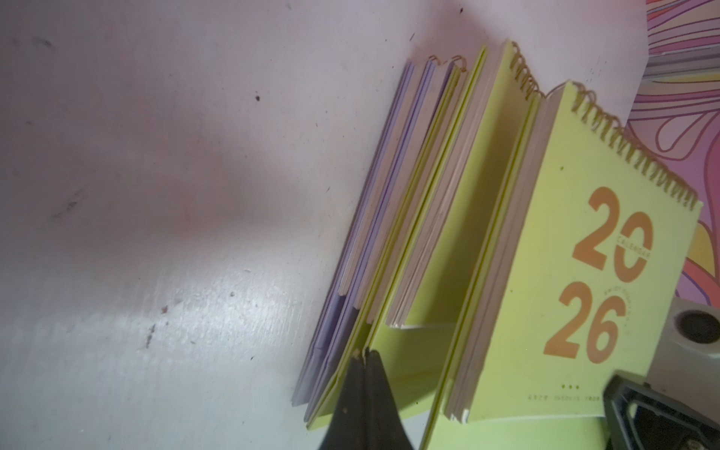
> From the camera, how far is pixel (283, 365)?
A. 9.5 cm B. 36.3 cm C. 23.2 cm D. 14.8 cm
D. 14.8 cm
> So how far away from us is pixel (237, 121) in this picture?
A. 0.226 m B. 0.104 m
B. 0.104 m
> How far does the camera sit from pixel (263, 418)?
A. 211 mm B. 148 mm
B. 148 mm
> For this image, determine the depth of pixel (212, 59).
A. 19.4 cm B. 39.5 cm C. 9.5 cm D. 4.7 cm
C. 9.5 cm
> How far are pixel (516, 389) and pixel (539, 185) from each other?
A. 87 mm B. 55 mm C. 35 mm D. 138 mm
A. 87 mm
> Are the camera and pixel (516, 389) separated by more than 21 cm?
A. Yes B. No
B. No
